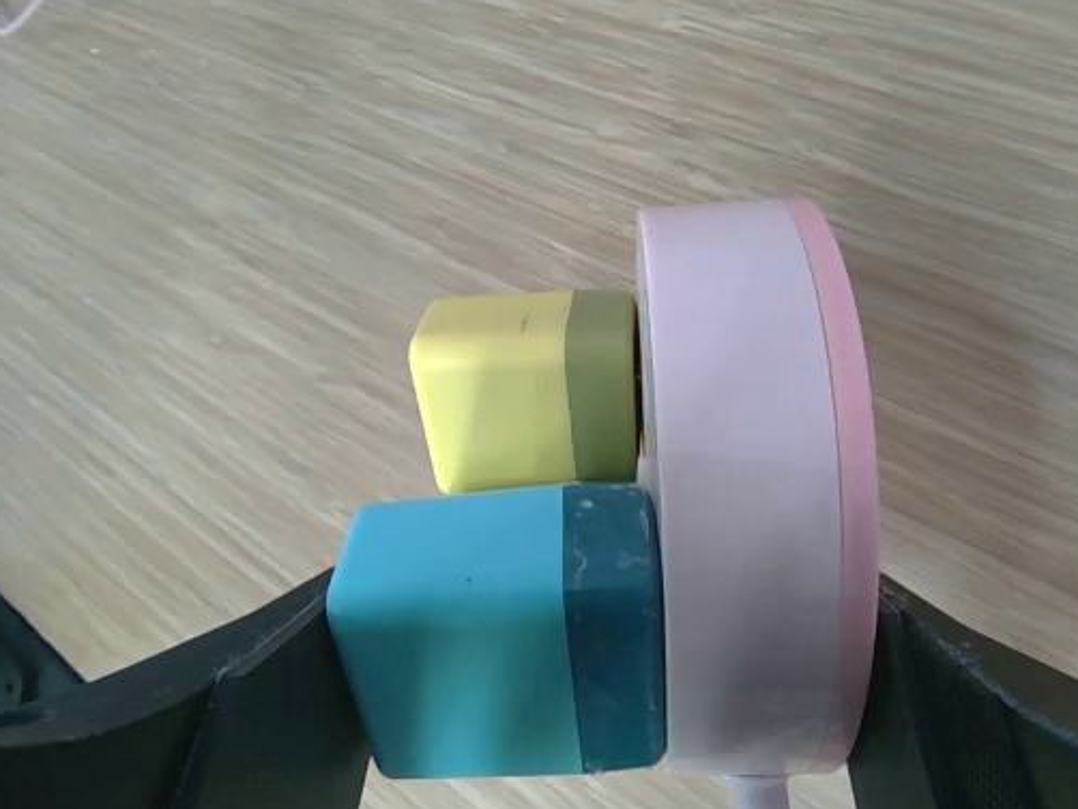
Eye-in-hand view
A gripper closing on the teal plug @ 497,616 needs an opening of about 44 millimetres.
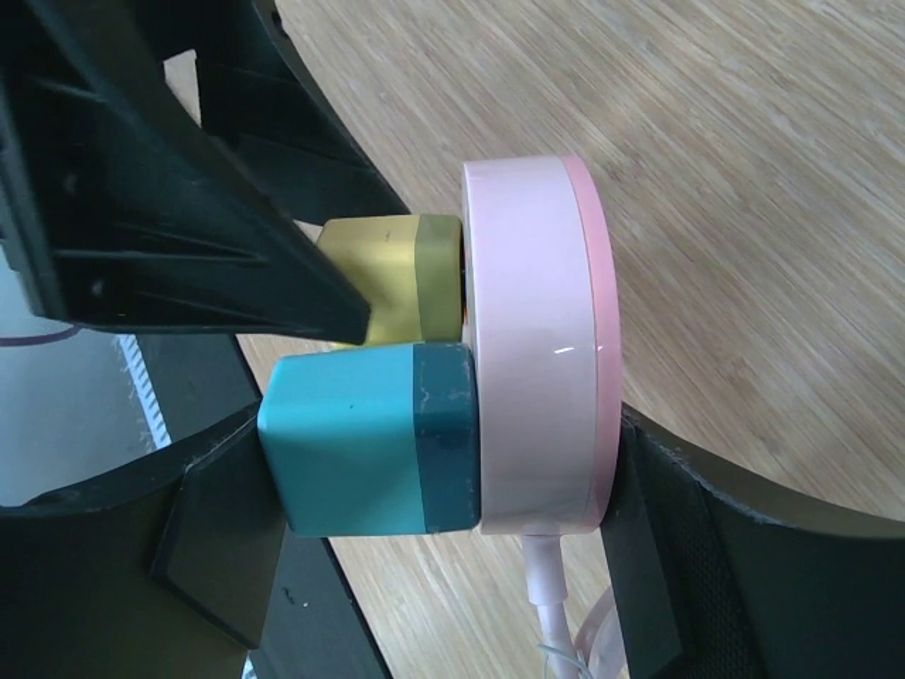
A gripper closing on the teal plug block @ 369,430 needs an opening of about 43 millimetres.
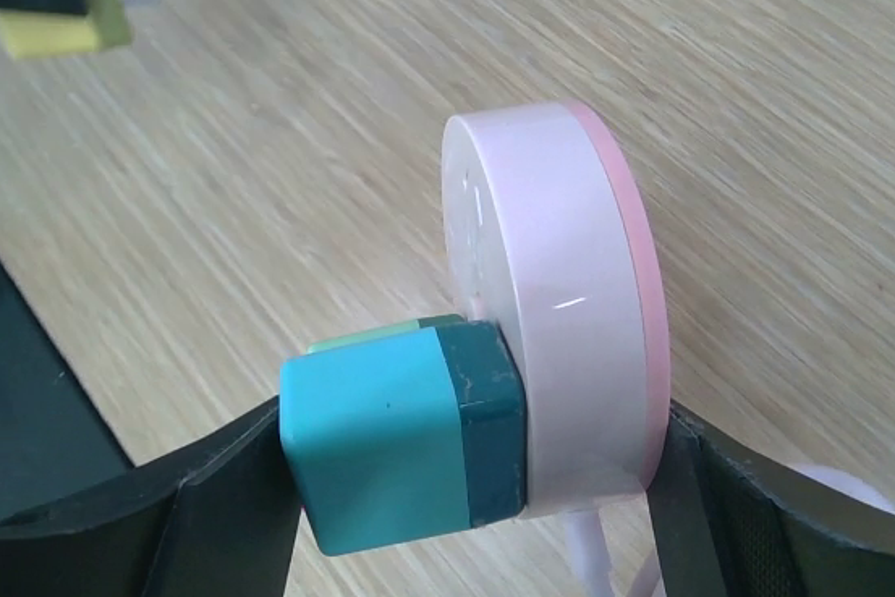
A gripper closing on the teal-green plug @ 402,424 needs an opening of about 42 millimetres.
